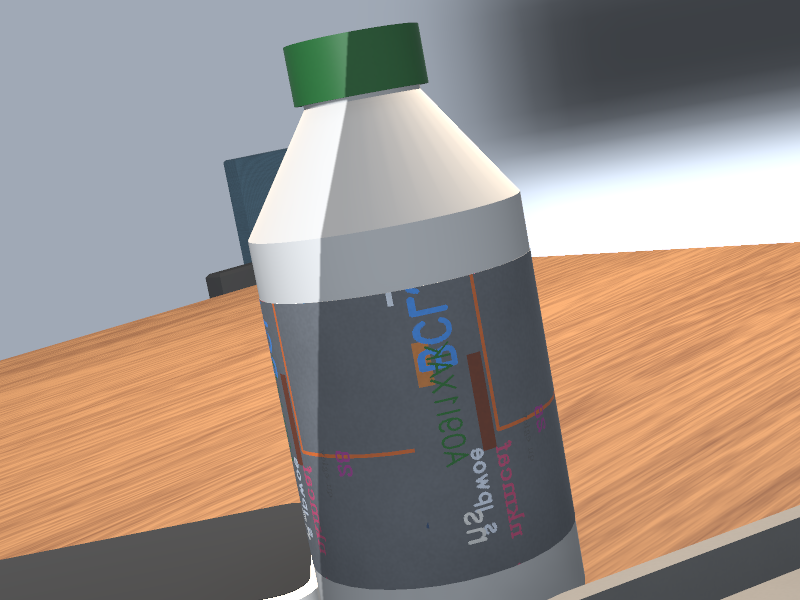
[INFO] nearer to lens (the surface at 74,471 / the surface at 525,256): the surface at 525,256
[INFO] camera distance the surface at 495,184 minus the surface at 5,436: -0.303 metres
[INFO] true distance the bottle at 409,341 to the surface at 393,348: 0.004 metres
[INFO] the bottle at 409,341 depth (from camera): 0.252 metres
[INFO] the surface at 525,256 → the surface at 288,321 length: 0.053 metres
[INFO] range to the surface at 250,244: 0.270 metres
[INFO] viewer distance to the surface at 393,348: 0.252 metres
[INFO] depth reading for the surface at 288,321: 0.262 metres
